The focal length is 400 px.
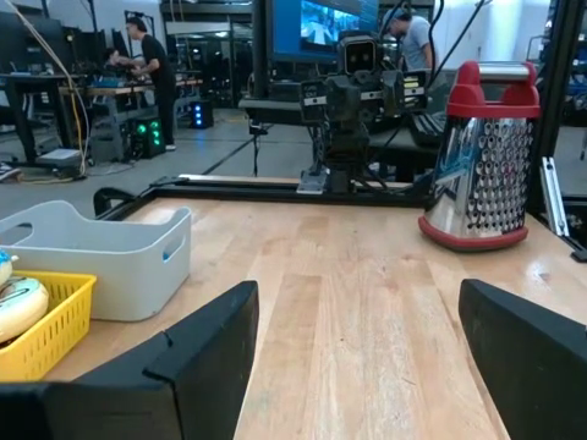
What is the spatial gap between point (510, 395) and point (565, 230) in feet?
2.218

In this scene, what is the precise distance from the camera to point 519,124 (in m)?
0.514

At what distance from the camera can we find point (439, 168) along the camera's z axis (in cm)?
58.1

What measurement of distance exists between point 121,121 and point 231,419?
14.612 feet

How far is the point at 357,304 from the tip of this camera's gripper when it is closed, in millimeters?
339

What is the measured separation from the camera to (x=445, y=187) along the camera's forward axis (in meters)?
0.570

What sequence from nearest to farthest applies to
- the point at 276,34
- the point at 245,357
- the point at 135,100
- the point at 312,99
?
the point at 245,357, the point at 312,99, the point at 276,34, the point at 135,100

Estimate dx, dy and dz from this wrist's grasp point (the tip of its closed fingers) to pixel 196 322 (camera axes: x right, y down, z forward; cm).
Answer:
(-3.7, 0.0, -2.7)

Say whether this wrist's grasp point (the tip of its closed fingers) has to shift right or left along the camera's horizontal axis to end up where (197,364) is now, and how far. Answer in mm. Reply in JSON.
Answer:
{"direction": "left", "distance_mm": 34}

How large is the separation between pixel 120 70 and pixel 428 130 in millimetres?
3856

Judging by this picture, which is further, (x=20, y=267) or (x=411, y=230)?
(x=411, y=230)

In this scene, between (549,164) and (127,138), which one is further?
(127,138)

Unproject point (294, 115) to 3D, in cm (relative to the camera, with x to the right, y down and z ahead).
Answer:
(0.4, -31.9, 121.6)

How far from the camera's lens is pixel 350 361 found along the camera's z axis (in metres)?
0.350

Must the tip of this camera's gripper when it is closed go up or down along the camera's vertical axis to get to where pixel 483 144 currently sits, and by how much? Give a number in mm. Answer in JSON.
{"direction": "up", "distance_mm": 122}

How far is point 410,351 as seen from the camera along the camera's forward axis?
0.360 m

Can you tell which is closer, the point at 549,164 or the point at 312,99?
the point at 312,99

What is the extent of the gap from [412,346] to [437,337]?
0.030 m

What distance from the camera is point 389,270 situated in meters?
0.509

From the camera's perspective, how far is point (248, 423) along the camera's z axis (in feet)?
0.954

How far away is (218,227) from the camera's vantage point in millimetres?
650

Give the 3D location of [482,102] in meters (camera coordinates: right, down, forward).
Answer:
(0.247, -0.154, 0.500)

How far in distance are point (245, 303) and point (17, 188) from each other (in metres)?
4.042

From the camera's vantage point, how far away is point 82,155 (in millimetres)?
3833

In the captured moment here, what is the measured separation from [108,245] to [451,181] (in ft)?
1.549

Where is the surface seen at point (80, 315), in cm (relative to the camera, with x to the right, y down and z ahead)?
(-19.3, 8.7, 37.0)

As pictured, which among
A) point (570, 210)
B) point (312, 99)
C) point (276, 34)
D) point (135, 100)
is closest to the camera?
point (312, 99)
